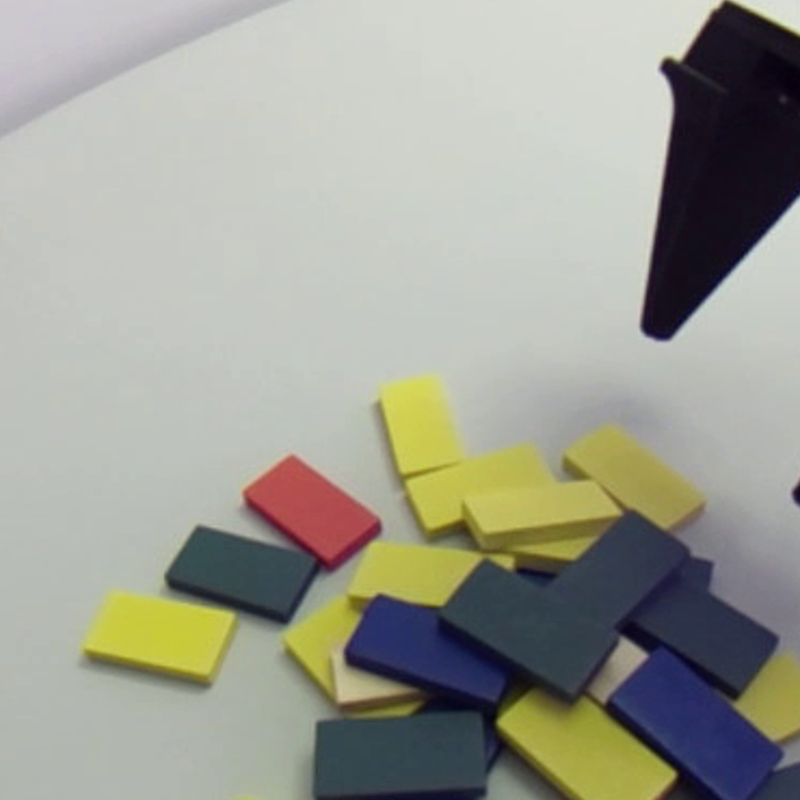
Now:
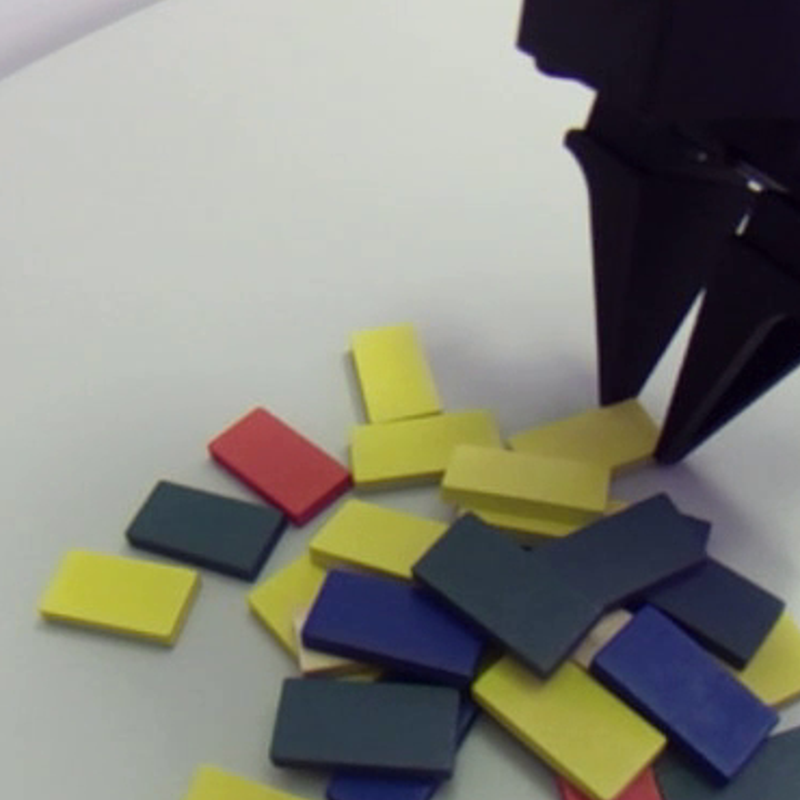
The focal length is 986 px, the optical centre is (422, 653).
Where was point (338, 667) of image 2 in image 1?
[375, 697]
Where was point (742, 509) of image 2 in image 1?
[745, 550]
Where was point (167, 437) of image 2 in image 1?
[202, 483]
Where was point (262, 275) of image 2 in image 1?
[292, 325]
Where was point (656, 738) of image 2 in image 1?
[667, 771]
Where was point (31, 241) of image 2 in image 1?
[67, 287]
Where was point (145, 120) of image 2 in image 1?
[176, 167]
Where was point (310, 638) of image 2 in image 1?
[351, 662]
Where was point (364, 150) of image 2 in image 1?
[389, 200]
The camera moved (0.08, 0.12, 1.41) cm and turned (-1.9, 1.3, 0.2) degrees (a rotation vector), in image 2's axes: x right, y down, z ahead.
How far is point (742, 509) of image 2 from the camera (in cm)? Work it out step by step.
Match in image 1: (745, 550)
Lens distortion: too large to triangulate
Depth by eye ≈ 26.1 cm
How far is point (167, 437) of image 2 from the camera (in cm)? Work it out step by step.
Match in image 1: (202, 483)
Lens distortion: too large to triangulate
Depth by eye ≈ 29.0 cm
